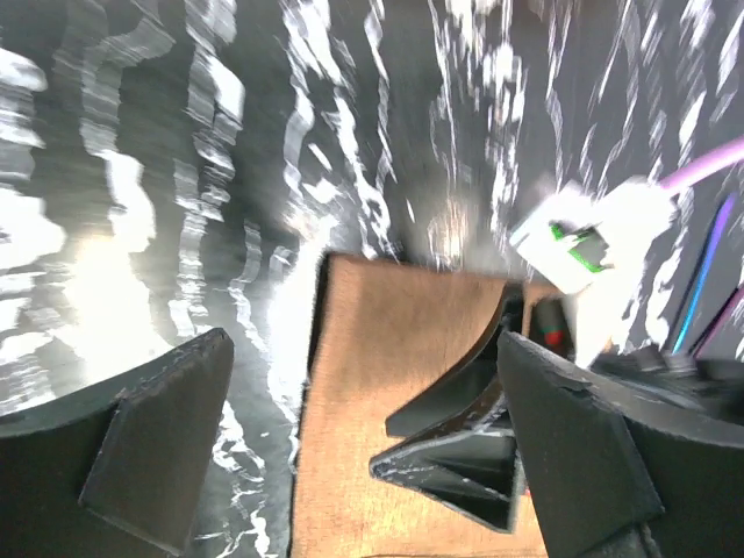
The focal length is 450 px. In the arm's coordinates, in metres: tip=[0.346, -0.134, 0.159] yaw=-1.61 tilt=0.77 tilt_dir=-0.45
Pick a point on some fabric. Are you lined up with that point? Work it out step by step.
Fabric: at (399, 322)
Where the gripper would land if it went straight down: (286, 275)
Error right in the picture ≈ 0.075 m
Error up in the picture ≈ -0.035 m
Picture right, in the arm's axes = (cos(yaw), sin(yaw)) = (cos(-1.61), sin(-1.61)) = (-0.039, -0.999)
Picture up, in the arm's axes = (-sin(yaw), cos(yaw)) = (0.999, -0.039)
Move = error right * picture right + error up * picture up = 0.075 * (-0.039, -0.999) + (-0.035) * (0.999, -0.039) = (-0.038, -0.074) m
Target = tip + move = (0.346, -0.134) + (-0.038, -0.074) = (0.308, -0.208) m
Length of the move = sqrt((-0.038)^2 + (-0.074)^2) = 0.083 m
Lined up (within 0.02 m)? 0.083 >= 0.02, so no
